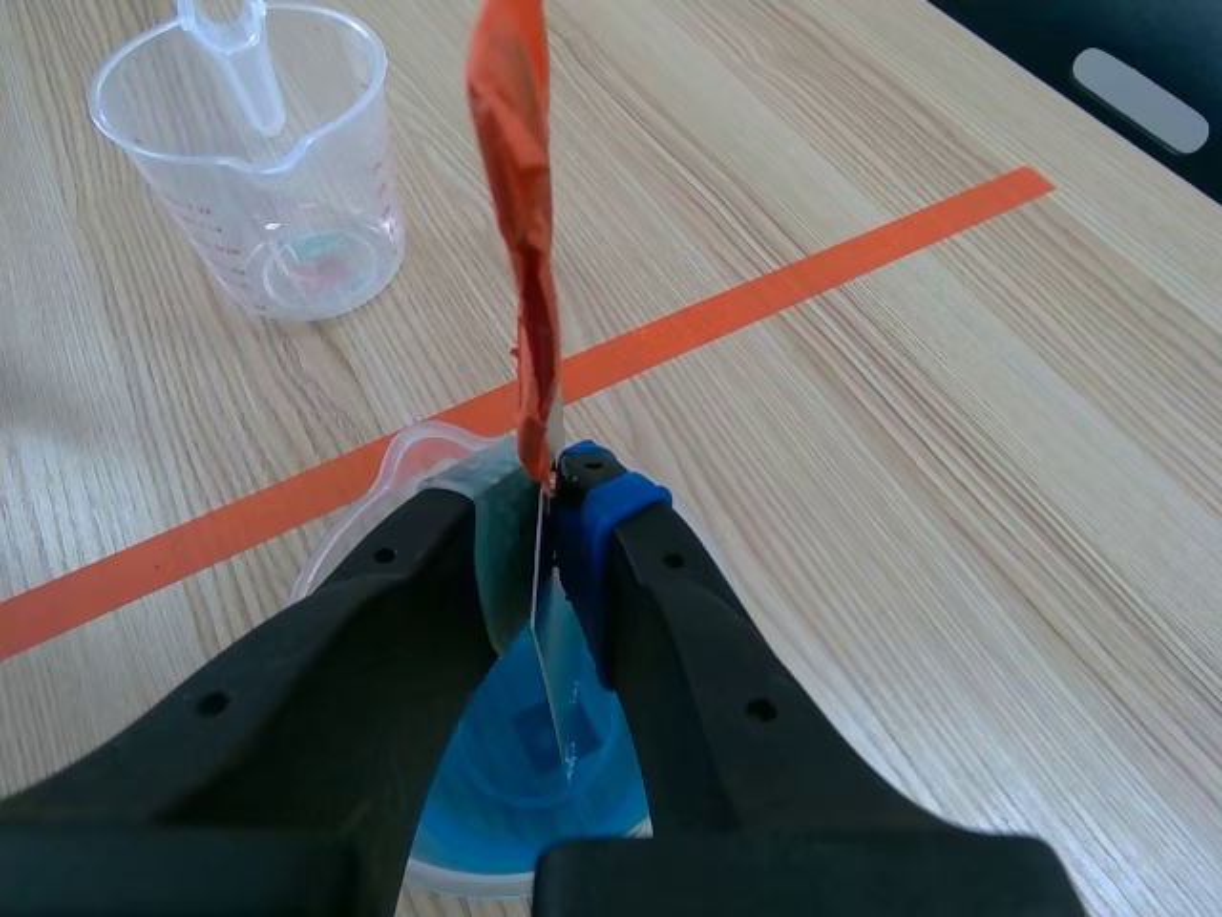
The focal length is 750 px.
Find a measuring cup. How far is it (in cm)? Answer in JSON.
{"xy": [249, 115], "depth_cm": 28.8}
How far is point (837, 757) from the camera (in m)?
0.061
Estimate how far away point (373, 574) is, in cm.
8.6
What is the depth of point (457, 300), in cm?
31.5
